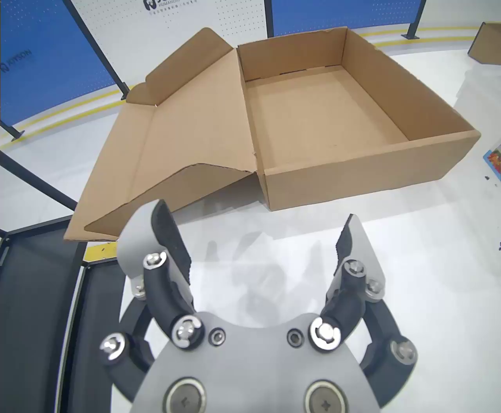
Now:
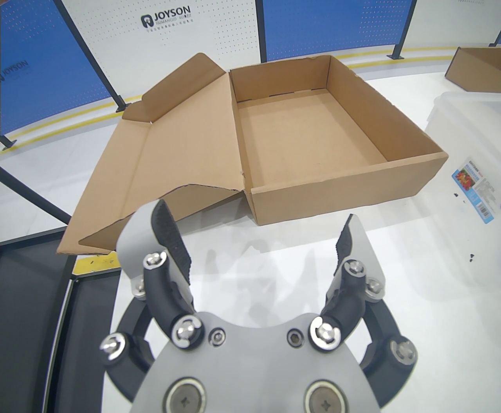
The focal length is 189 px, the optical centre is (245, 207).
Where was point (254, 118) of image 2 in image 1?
[264, 98]
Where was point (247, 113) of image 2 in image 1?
[257, 92]
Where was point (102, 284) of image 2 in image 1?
[113, 271]
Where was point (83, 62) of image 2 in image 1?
[87, 49]
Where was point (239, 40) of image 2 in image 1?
[245, 20]
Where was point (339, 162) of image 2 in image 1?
[357, 143]
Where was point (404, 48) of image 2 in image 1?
[419, 28]
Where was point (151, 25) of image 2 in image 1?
[153, 7]
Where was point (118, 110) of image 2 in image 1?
[123, 97]
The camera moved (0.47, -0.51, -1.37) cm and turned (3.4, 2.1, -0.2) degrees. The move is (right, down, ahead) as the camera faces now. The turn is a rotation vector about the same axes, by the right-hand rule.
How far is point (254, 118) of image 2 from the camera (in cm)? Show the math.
Match in image 1: (264, 98)
Lens distortion: small
With the camera's turn undone = (264, 98) rotated by (-3.4, -2.1, 0.2) degrees = (257, 113)
Shift in y = 113 - 118 = -5 px, too small to triangulate
Depth by eye ≈ 36.9 cm
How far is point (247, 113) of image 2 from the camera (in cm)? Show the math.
Match in image 1: (257, 92)
Lens distortion: small
With the camera's turn undone = (257, 92) rotated by (-3.4, -2.1, 0.2) degrees = (250, 107)
Shift in y = 107 - 113 = -6 px, too small to triangulate
Depth by eye ≈ 38.2 cm
